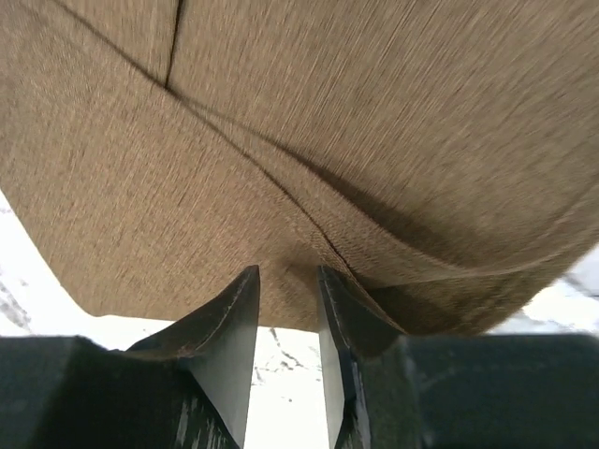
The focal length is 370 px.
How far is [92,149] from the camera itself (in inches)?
7.17

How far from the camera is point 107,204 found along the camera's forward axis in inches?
7.56

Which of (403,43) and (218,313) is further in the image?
(403,43)

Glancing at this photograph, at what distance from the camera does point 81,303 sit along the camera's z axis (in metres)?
0.221

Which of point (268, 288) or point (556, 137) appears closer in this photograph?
point (556, 137)

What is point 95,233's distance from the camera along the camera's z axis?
0.656 feet

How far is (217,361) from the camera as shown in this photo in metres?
0.071

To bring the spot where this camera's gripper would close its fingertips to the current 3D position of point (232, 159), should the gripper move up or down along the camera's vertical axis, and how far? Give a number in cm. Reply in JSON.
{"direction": "up", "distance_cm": 4.8}

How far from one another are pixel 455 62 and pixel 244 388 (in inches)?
4.57

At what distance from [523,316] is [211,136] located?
0.141 meters

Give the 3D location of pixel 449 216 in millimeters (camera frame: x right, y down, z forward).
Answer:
(52, -3, 128)

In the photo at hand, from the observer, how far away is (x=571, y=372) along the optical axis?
0.032 meters

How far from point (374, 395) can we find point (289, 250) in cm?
11.7

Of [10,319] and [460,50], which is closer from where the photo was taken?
[460,50]

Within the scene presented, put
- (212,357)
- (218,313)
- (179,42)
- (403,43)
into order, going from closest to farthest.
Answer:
(212,357) < (218,313) < (403,43) < (179,42)

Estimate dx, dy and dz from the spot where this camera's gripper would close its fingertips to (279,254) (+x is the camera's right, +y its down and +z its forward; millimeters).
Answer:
(-4, -7, 16)

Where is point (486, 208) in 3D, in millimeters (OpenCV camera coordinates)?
(61, -6, 122)

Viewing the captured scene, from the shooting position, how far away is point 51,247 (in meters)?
0.206

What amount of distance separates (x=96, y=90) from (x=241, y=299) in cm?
13.2

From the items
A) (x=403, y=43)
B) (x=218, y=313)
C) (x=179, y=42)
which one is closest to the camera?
(x=218, y=313)

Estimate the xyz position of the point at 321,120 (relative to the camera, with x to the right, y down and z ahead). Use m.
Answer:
(0.007, -0.039, 0.136)

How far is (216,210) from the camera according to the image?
0.172m

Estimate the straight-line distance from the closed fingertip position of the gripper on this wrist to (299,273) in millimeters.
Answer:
15

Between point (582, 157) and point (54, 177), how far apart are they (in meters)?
0.228

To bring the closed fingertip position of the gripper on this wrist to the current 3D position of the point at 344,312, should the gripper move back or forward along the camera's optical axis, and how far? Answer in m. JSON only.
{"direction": "back", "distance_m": 0.055}

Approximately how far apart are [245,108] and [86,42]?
0.083 meters

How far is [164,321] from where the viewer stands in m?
0.227
